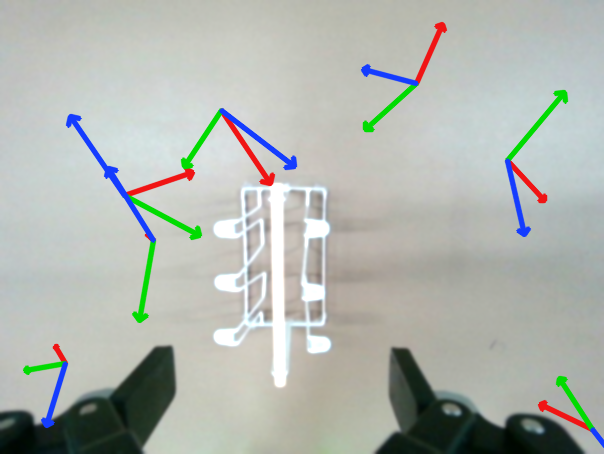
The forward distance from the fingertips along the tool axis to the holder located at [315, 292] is 11 inches.
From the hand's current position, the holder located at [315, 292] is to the right.
